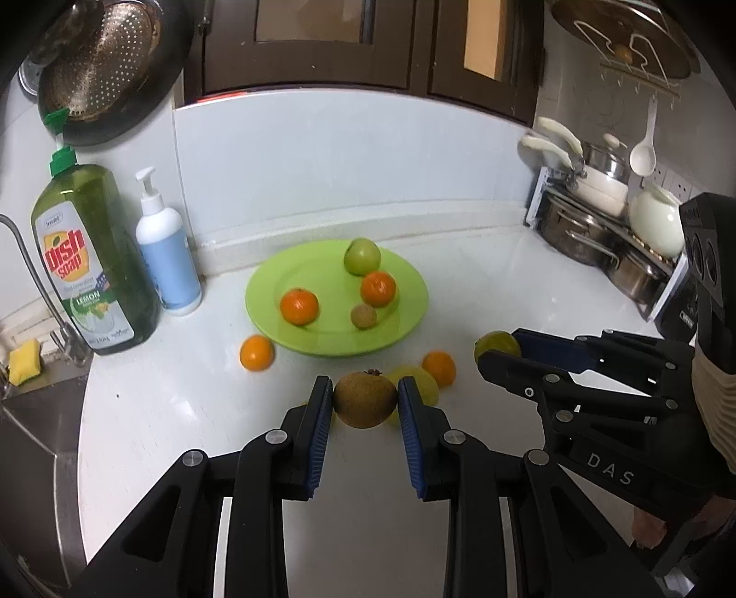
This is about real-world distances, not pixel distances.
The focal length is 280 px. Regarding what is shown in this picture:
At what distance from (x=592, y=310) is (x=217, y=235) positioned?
0.620 meters

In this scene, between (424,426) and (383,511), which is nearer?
(424,426)

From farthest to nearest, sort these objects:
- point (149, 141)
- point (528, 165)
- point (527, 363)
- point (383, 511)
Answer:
1. point (528, 165)
2. point (149, 141)
3. point (383, 511)
4. point (527, 363)

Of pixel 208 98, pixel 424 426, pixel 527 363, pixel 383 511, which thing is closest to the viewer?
pixel 424 426

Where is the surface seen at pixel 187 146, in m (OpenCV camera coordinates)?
(-0.221, -0.208, 0.257)

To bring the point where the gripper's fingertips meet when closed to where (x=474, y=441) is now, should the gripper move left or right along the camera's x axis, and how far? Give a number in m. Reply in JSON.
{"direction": "right", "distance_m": 0.033}

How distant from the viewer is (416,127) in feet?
1.225

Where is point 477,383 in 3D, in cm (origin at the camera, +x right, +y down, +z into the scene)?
(11.5, 7.2, 26.7)

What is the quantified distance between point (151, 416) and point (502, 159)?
2.329ft

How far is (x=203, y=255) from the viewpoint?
351mm

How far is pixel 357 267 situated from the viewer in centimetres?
36.2

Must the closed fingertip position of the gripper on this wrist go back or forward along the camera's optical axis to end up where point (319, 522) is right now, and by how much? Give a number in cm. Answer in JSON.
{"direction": "forward", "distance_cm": 3.2}

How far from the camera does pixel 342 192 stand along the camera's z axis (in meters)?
0.404

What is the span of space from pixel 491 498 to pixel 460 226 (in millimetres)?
554

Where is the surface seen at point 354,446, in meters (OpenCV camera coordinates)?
(-0.008, 0.109, 0.213)

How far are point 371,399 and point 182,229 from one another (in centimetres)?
28.7

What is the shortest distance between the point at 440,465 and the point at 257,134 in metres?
0.385

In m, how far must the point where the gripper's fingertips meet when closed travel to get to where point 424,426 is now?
0.049

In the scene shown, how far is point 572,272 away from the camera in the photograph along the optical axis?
46.8 centimetres

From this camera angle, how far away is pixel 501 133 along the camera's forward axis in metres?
0.437

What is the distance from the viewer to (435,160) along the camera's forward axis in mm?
430

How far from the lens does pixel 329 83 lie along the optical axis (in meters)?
0.331

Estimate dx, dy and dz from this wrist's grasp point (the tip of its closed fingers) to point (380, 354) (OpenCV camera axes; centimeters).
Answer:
(1.6, 0.9, 15.8)

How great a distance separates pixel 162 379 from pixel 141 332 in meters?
0.076

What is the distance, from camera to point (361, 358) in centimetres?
28.4

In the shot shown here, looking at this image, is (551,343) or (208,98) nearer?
(551,343)

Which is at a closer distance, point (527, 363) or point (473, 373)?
point (527, 363)
